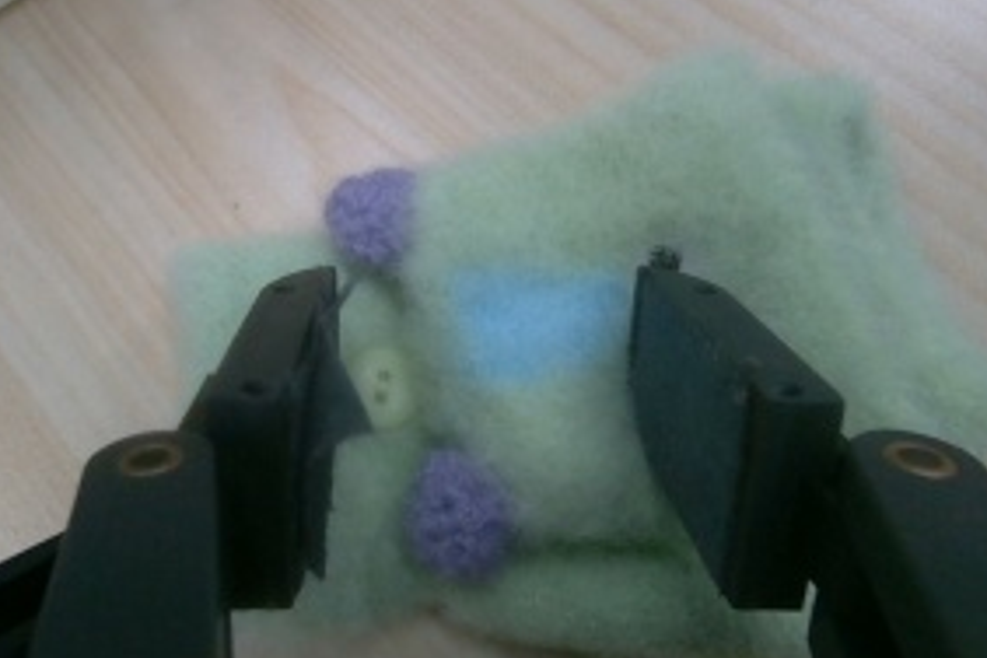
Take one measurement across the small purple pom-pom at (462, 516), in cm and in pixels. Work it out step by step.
Physical size ≈ 1.5 cm
Endpoints: (435, 571), (485, 471)
Size in the image = √((485 − 435)² + (571 − 471)²) = 112 px
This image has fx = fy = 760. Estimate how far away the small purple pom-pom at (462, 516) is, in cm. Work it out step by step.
Depth = focal length × physical size ÷ size in the image = 760 × 1.5 ÷ 112 = 10.2 cm
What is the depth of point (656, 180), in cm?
11.9
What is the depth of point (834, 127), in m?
0.130
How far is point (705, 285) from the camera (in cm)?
8.9
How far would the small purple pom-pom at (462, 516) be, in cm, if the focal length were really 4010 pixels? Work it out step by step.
Depth = focal length × physical size ÷ size in the image = 4010 × 1.5 ÷ 112 = 53.7 cm
